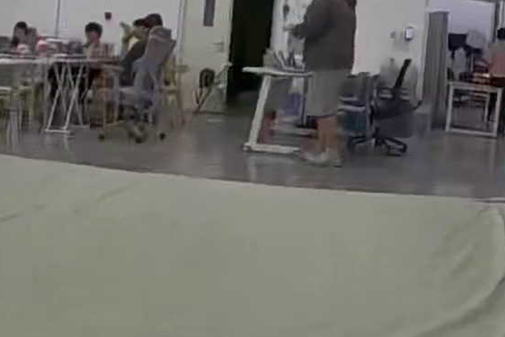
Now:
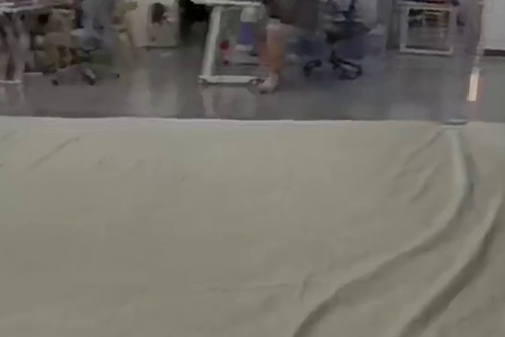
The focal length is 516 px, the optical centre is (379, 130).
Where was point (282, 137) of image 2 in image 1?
[324, 206]
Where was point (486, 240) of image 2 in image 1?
out of view
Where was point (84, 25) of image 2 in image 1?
[133, 83]
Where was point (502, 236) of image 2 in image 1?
out of view
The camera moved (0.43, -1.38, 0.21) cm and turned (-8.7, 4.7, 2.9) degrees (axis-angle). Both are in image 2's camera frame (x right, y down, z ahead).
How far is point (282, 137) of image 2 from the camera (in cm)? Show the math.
Match in image 1: (324, 206)
Lens distortion: small
Corrected for the turn = (324, 206) rotated by (8.7, -4.7, -2.9) degrees = (283, 131)
Shift in y = 131 − 137 = -6 px, too small to triangulate
Depth ≈ 126.9 cm
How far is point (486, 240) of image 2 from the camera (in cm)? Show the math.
Match in image 1: out of view, so can't triangulate
Depth ≈ 78.5 cm
